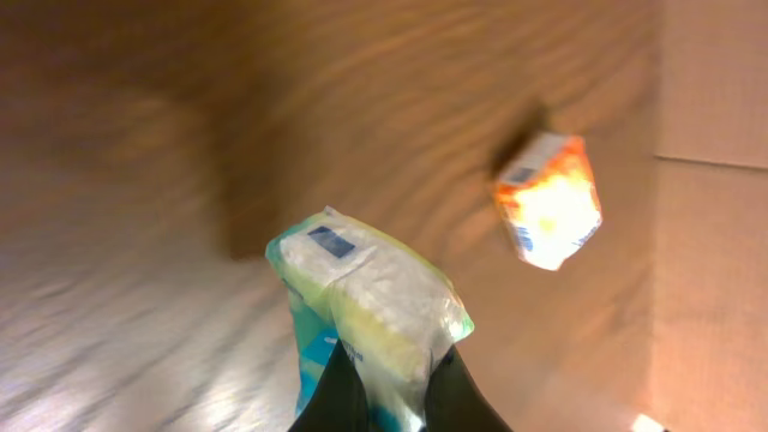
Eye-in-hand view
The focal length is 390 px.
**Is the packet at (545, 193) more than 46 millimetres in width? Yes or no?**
Yes.

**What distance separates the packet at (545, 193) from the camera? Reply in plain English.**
The distance between the lens and the packet at (545, 193) is 228 millimetres.

